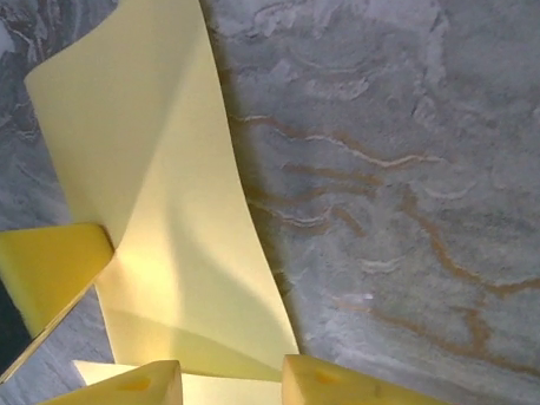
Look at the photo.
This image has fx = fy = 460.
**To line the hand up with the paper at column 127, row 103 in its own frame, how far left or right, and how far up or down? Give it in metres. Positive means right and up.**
[-0.031, 0.041]

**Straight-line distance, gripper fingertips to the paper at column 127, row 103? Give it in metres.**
0.085

